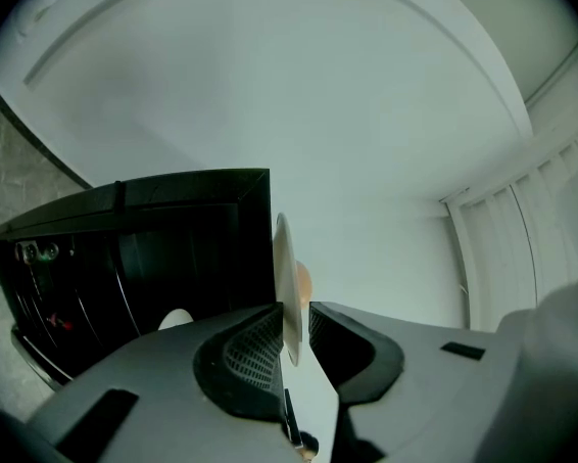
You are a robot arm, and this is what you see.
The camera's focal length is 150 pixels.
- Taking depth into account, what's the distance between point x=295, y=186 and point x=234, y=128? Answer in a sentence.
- Between point x=295, y=186 and point x=234, y=128, the distance is 443 millimetres.
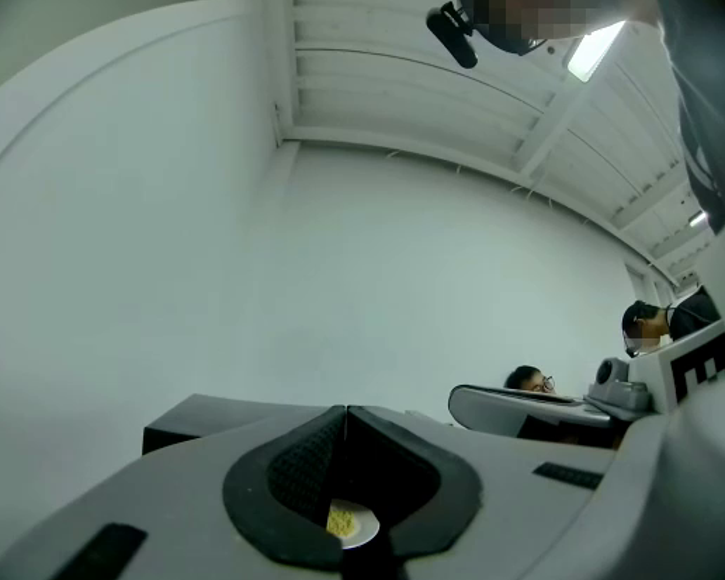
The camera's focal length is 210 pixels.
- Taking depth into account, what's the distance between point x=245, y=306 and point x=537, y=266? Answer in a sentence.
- Between point x=245, y=306 and point x=537, y=266, the distance is 1946 millimetres.
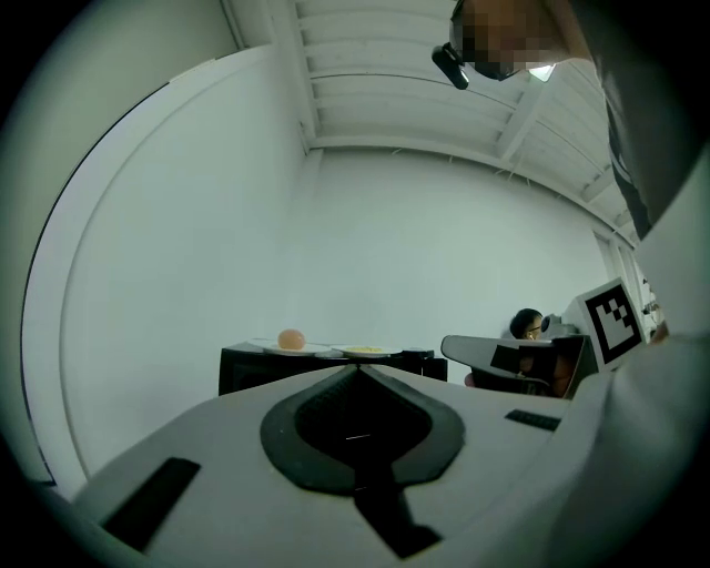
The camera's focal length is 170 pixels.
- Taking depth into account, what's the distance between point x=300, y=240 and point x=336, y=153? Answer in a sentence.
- Between point x=300, y=240 and point x=336, y=153, the distance is 1066 millimetres.
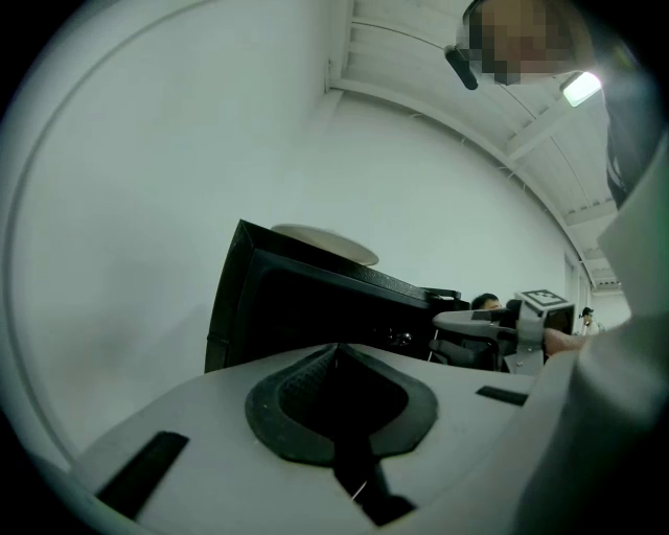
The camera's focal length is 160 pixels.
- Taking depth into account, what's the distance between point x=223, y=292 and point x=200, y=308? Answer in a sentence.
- Between point x=223, y=292 and point x=200, y=308, the distance is 601 millimetres.
